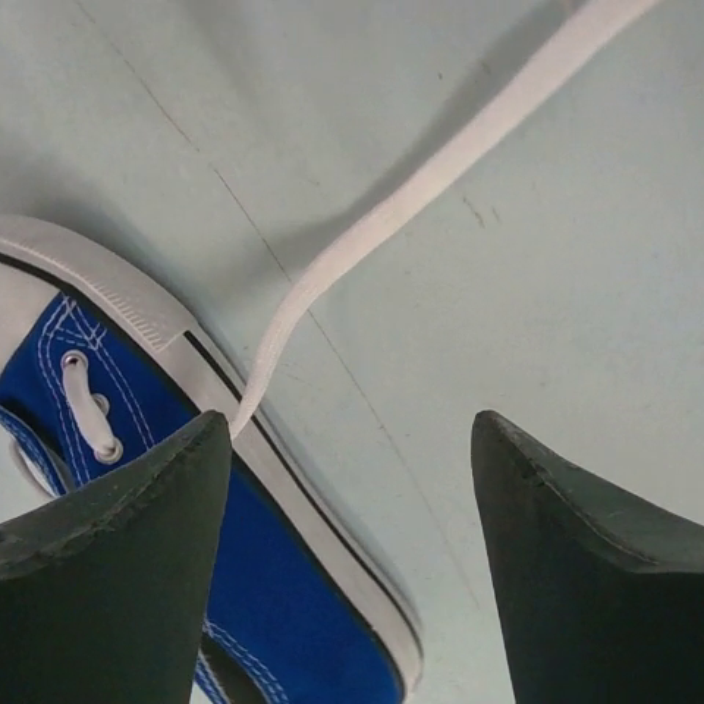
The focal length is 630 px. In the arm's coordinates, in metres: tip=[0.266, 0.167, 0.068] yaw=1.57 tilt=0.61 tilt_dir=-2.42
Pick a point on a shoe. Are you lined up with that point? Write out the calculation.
Shoe: at (97, 367)
Going straight down, the gripper lands at: (436, 329)
Offset right in the picture ≈ -0.110 m
Offset up in the picture ≈ -0.018 m
Picture right, in the arm's axes = (cos(yaw), sin(yaw)) = (cos(1.57), sin(1.57)) = (0.001, 1.000)
Picture up, in the arm's axes = (-sin(yaw), cos(yaw)) = (-1.000, 0.001)
Move = offset right × picture right + offset up × picture up = -0.110 × (0.001, 1.000) + (-0.018) × (-1.000, 0.001) = (0.018, -0.110) m
New position = tip + move = (0.266, 0.167) + (0.018, -0.110) = (0.284, 0.057) m
Distance to move = √(0.018² + (-0.110)²) = 0.111 m
Lined up (within 0.02 m)? 0.111 ≥ 0.02, so no
